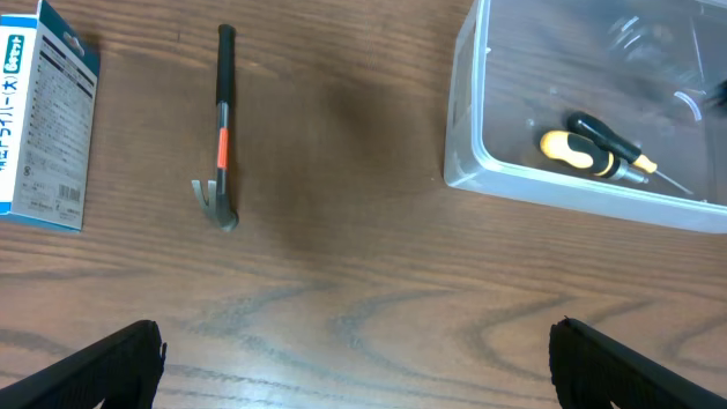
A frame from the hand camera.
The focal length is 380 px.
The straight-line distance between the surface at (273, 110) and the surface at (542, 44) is 28.8 cm.
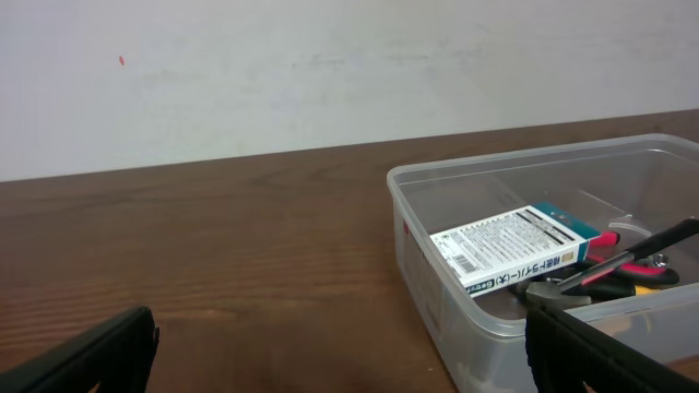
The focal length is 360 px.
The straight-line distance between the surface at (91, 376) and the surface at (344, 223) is 36.5 cm.
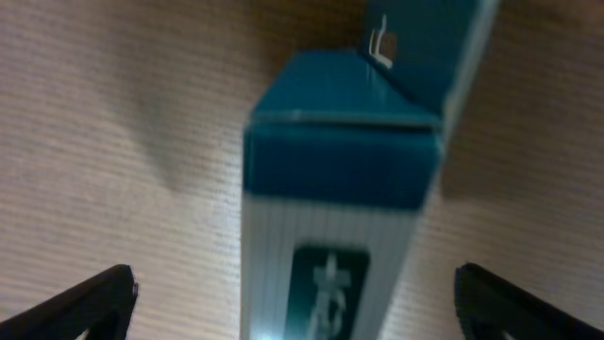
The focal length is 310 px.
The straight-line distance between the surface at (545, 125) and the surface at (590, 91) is 1.6 cm.
